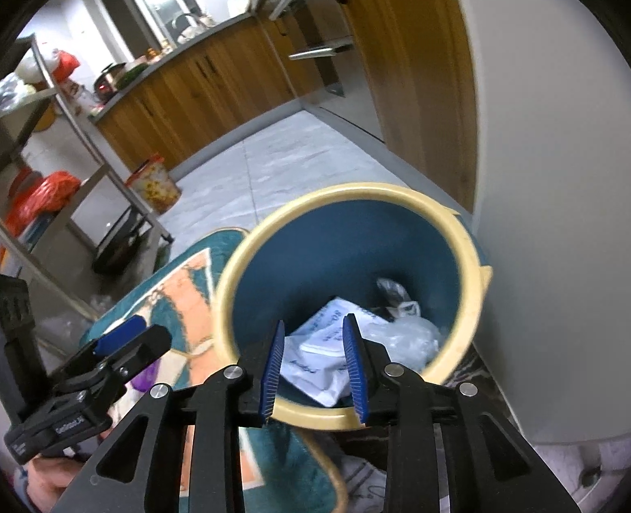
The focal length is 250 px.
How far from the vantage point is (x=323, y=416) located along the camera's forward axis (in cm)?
14.5

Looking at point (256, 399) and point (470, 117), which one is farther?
point (470, 117)

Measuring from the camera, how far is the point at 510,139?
12.7 centimetres

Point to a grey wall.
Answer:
[557, 238]

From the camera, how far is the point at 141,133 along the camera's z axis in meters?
1.167

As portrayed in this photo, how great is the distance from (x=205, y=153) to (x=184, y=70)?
593mm

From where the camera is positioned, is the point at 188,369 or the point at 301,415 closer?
the point at 301,415

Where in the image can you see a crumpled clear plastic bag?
(411, 331)

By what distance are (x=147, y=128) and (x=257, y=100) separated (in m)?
0.737

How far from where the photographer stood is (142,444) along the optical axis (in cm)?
4.0

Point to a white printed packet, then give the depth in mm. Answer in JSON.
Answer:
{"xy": [334, 339], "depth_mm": 288}

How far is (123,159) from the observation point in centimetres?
122.3

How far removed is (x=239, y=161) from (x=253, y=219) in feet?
1.963

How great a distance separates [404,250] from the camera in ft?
0.983

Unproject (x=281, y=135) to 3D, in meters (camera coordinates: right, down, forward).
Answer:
(-0.190, -0.672, 1.258)

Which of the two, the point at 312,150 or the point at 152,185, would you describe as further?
the point at 152,185

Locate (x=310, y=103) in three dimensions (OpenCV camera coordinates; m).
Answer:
(-0.028, -0.829, 1.170)

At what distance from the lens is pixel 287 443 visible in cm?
18.7

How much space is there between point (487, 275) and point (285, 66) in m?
1.536

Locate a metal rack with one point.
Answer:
(91, 148)

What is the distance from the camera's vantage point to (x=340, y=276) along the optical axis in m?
0.375
